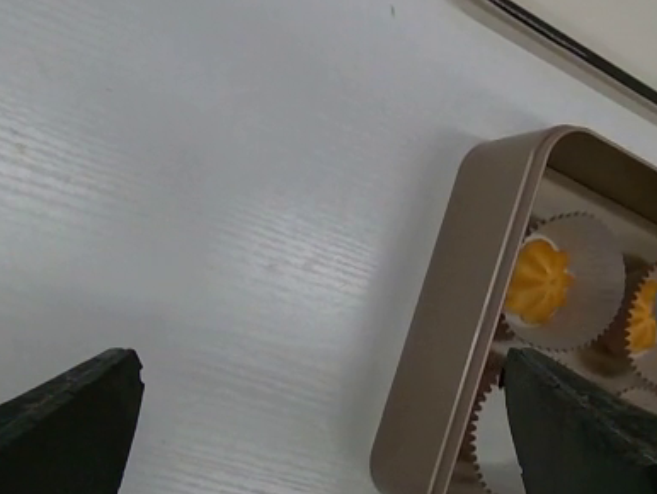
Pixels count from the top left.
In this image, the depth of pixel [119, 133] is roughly 10 inches.
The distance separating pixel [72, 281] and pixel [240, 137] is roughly 4 inches.
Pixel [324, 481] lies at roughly 12 inches from the camera.
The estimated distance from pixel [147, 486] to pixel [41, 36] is 7 inches.
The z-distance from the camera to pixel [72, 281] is 10 inches.
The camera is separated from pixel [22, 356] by 10 inches.
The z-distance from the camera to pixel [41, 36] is 10 inches.
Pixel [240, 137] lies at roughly 11 inches from the camera.
